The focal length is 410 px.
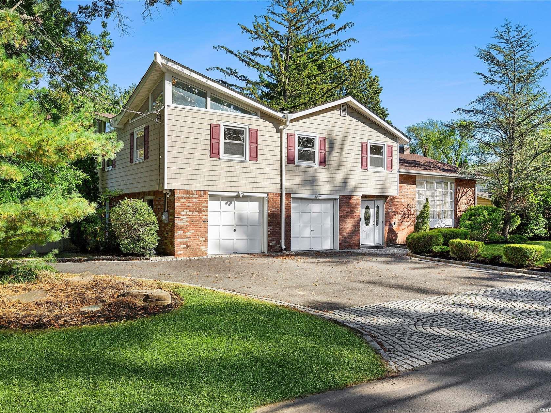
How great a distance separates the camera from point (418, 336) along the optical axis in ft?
20.0

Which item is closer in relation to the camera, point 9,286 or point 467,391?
point 467,391

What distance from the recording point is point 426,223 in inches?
849

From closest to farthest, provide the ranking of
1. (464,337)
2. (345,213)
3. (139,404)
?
(139,404)
(464,337)
(345,213)

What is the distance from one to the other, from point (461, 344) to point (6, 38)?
8.49 meters

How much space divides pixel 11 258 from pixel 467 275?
11553 mm

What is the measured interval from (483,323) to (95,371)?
5933 millimetres

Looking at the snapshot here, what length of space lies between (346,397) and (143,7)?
8802 mm

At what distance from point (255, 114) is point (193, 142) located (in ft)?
9.98

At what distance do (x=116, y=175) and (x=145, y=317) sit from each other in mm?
14195

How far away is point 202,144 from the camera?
14.9m

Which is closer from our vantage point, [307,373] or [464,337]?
[307,373]

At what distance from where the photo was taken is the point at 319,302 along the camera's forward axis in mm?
8120

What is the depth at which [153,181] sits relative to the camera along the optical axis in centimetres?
1517

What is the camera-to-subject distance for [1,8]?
10559mm

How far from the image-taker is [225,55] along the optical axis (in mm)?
30518

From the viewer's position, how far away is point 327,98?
110 ft

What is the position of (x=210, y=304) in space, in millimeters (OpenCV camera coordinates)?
(-1141, 1722, 7218)

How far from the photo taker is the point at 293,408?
385 cm

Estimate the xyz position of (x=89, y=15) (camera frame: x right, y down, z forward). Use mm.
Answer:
(-5936, -6090, 13006)

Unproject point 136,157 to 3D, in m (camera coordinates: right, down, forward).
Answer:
(-5.74, -2.02, 16.88)

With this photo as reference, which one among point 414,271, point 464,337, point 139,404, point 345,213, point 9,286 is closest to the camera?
point 139,404

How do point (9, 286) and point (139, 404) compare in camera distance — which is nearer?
point (139, 404)
